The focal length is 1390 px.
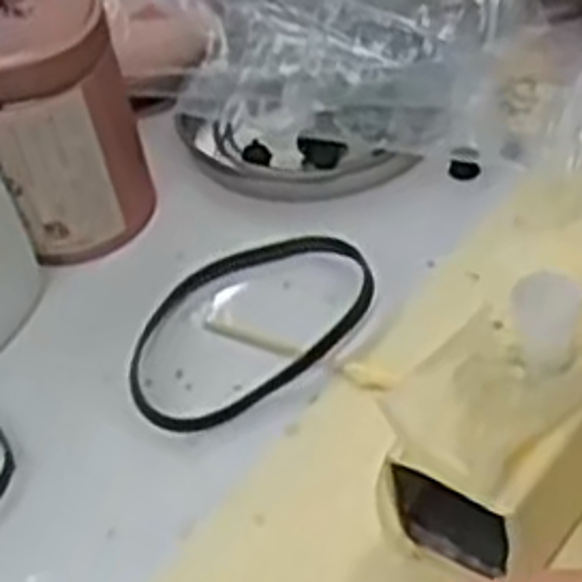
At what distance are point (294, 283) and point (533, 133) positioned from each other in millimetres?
81

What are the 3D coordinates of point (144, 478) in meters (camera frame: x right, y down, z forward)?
(-0.033, 0.043, 0.318)

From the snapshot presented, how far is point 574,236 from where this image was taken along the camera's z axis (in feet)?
1.006

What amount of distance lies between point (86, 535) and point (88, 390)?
43 millimetres

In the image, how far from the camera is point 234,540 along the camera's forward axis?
304mm

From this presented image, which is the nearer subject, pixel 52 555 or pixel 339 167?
pixel 52 555

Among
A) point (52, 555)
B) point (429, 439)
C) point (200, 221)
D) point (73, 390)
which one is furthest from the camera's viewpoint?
point (200, 221)

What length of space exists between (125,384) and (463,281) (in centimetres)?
9.0

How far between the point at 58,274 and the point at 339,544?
120 millimetres

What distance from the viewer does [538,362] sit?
11.02 inches

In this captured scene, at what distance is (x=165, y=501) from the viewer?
0.313 meters

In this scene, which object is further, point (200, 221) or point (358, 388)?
point (200, 221)

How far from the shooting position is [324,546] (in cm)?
29.8

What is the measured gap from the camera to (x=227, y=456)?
1.050 ft

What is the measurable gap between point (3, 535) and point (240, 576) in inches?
2.23

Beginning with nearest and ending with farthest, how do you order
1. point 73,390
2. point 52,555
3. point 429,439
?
point 429,439
point 52,555
point 73,390

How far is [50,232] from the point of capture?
0.371 m

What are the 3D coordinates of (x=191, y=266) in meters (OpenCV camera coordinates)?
(-0.026, -0.006, 0.371)

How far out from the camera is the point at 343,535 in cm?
30.0

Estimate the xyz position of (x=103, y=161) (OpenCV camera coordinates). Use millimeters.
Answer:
(-48, -33, 364)

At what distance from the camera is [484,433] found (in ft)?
0.887

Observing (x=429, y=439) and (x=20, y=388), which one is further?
(x=20, y=388)

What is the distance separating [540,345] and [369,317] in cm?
7.2
